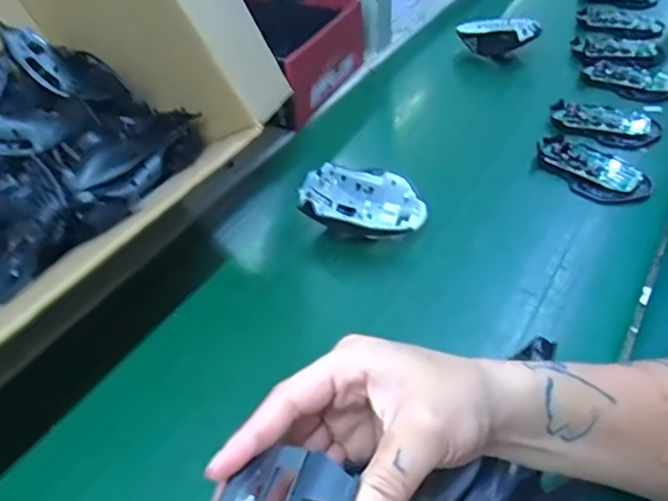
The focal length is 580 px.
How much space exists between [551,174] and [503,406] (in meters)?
0.384

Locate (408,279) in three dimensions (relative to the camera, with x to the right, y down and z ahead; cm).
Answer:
(6.9, 2.7, 53.4)

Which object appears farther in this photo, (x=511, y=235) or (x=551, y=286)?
(x=511, y=235)

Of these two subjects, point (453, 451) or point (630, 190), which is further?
point (630, 190)

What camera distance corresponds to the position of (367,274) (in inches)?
21.16

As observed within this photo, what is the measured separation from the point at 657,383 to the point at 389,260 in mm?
269

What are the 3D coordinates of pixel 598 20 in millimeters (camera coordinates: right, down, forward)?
(380, -330, 827)

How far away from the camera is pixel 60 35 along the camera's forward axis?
0.575 metres

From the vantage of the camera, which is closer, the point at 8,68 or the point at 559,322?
the point at 559,322

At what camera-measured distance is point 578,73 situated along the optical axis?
0.733m

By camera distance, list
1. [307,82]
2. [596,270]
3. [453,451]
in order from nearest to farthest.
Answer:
[453,451] → [596,270] → [307,82]

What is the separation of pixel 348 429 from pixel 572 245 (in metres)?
0.320

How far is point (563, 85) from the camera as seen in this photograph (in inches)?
29.31

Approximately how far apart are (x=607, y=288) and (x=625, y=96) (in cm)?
32.0

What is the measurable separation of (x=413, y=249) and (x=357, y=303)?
3.00 inches

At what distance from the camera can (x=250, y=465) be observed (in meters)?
0.248

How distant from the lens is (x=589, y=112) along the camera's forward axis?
0.656m

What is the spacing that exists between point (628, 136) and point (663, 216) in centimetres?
12.1

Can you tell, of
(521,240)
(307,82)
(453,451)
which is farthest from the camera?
(307,82)

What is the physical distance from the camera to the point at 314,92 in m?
0.698

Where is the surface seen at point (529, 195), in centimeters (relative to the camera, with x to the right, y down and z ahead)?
(20.0, -5.6, 58.7)

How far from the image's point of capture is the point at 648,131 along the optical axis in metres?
0.629

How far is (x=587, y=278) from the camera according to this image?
48.6 centimetres
